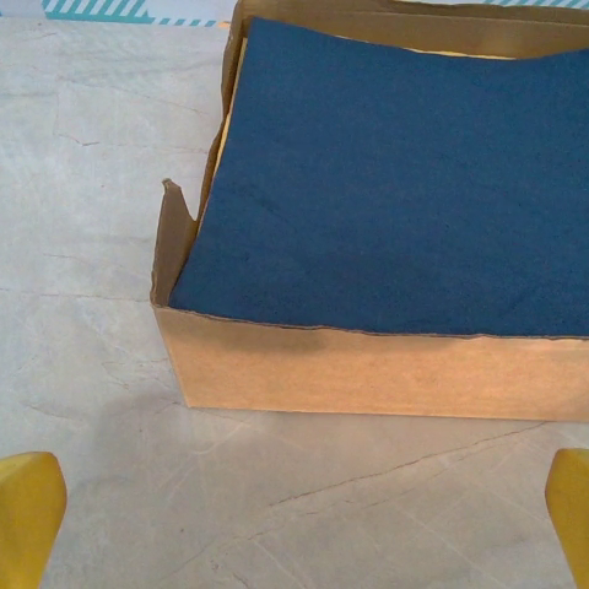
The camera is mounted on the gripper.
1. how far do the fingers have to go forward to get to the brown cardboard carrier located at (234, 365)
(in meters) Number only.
0.047
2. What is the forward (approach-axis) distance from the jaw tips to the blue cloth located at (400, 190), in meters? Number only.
0.125
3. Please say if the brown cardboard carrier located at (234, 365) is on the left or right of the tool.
left
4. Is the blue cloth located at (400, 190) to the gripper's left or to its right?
right
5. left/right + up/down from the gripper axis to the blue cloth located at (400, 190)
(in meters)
right: 0.040 / up: 0.025
